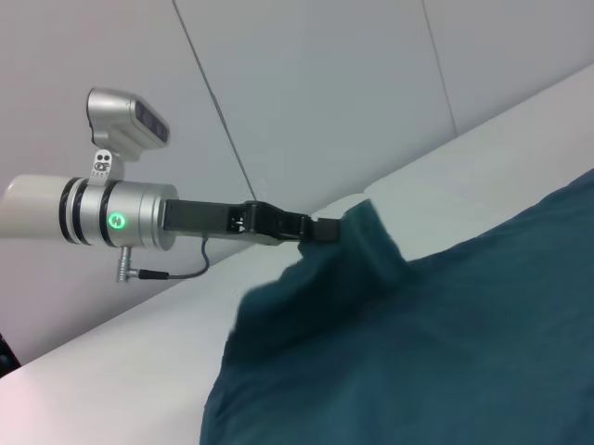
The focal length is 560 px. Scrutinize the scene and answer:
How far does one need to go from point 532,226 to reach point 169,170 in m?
0.495

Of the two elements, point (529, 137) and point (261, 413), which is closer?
point (261, 413)

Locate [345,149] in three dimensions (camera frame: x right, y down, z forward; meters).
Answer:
(0.071, -0.124, 0.921)

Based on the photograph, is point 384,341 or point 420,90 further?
point 420,90

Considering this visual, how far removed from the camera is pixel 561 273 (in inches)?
19.60

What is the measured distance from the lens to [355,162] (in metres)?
0.933

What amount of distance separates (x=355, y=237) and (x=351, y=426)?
0.189 metres

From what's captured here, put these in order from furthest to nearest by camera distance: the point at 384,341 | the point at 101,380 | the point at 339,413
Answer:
the point at 101,380, the point at 384,341, the point at 339,413

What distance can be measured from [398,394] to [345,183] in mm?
546

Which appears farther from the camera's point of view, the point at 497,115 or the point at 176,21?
the point at 497,115

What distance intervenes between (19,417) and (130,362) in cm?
13.0

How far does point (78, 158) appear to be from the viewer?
2.516 ft

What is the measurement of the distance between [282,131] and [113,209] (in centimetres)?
46.7

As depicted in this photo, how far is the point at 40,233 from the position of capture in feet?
1.431

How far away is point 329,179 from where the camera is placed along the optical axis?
922mm

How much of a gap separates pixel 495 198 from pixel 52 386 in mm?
580

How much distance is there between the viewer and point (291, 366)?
0.500 metres

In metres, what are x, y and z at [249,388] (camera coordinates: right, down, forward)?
(-0.046, 0.142, 0.490)

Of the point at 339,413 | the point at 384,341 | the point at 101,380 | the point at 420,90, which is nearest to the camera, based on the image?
the point at 339,413

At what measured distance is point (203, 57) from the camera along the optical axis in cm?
80.1

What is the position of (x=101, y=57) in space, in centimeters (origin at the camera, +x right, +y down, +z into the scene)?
(-26.5, -22.1, 75.0)

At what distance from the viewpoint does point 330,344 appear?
51.4 centimetres

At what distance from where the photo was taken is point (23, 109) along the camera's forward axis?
72.8 cm
